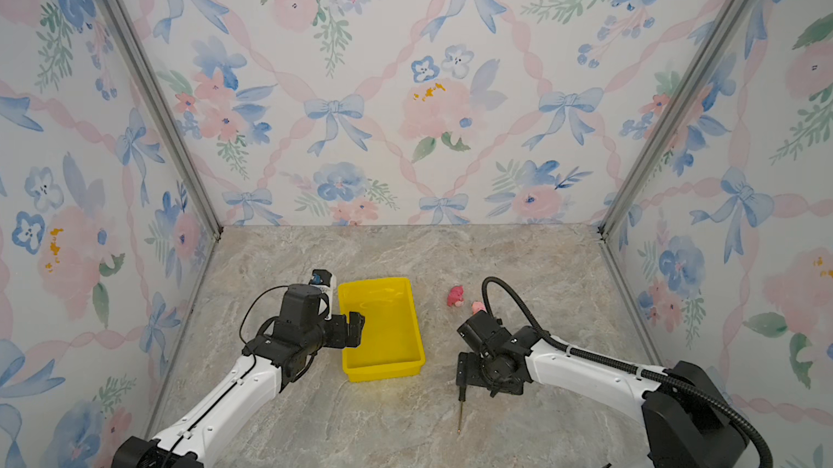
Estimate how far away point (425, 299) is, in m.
1.070
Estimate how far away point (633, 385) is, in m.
0.489
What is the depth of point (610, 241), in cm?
125.0
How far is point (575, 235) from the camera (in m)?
1.211
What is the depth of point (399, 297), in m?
1.056
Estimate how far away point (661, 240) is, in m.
1.021
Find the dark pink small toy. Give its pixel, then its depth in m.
(456, 297), 1.030 m
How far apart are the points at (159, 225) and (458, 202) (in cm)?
78.9
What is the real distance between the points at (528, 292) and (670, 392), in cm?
60.0
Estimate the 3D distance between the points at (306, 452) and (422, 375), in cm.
29.4
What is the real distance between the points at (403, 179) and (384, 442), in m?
0.673
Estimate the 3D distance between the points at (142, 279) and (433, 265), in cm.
71.1
